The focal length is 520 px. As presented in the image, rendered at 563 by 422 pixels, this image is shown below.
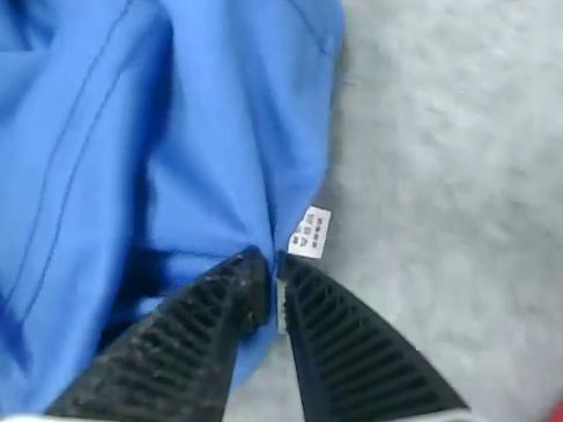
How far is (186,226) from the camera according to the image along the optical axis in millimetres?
149

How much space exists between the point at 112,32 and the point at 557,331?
169 mm

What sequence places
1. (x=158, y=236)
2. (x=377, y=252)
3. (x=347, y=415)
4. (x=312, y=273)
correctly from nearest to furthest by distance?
(x=347, y=415) → (x=312, y=273) → (x=158, y=236) → (x=377, y=252)

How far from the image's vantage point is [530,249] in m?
0.17

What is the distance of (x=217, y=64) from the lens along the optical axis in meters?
0.13

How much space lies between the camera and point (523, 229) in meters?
0.17

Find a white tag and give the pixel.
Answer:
[308,234]

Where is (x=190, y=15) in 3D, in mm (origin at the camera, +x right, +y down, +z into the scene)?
(-23, -50, 134)

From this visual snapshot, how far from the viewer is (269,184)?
0.482 feet

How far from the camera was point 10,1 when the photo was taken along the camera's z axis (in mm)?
149

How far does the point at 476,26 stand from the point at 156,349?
130 millimetres

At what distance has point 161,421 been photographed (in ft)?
0.27

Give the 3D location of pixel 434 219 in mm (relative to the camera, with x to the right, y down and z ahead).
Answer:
(50, 3, 172)

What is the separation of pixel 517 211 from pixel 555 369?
6.0cm

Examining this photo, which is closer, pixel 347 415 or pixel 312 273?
pixel 347 415

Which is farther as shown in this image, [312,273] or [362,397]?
[312,273]

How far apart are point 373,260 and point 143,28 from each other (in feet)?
0.33

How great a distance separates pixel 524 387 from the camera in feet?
0.61
